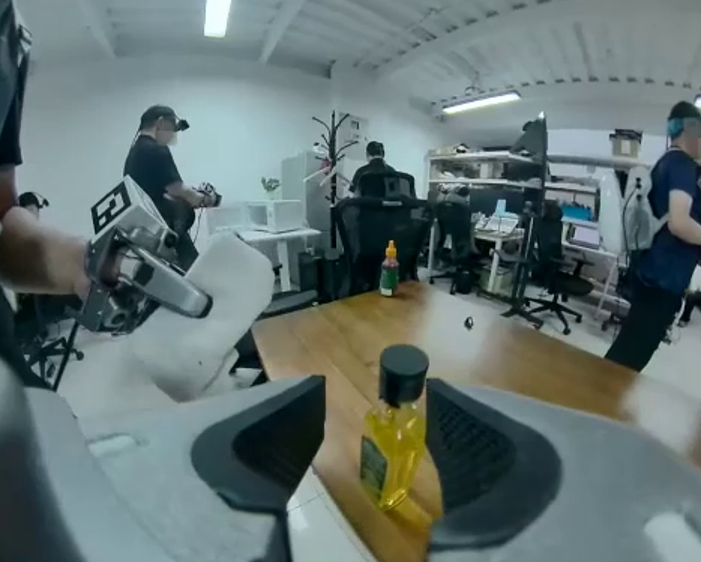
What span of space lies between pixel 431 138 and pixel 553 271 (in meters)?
3.23

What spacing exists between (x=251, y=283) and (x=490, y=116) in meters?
4.70

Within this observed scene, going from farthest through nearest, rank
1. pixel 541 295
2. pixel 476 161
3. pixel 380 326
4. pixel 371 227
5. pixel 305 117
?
pixel 476 161 > pixel 305 117 > pixel 541 295 > pixel 371 227 > pixel 380 326

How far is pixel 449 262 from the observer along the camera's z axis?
8.350 ft

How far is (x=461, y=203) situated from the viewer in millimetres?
2100

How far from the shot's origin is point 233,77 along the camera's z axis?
196.7 cm

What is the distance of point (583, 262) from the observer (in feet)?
5.31

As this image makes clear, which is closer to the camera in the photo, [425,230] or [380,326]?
[380,326]

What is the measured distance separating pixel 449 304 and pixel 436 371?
31.9cm

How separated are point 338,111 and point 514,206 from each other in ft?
8.29

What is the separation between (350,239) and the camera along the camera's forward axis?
114.3cm

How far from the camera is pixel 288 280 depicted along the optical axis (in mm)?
1984

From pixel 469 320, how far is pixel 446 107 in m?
3.65

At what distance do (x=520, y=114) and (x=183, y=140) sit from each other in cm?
479.7

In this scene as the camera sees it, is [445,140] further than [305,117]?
Yes

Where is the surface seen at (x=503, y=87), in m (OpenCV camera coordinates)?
(2.261, -2.917, 2.286)

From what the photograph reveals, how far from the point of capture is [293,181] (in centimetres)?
236.2

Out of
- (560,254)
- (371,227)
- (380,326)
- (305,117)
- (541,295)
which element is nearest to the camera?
(380,326)

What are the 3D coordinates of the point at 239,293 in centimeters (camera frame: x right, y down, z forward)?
(-10.5, 1.3, 20.6)

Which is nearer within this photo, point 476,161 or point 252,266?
point 252,266

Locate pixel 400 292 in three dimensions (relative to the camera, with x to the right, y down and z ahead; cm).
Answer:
(16.9, 4.0, 76.4)

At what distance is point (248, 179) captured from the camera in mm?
2442

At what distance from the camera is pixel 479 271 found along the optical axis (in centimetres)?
257.0
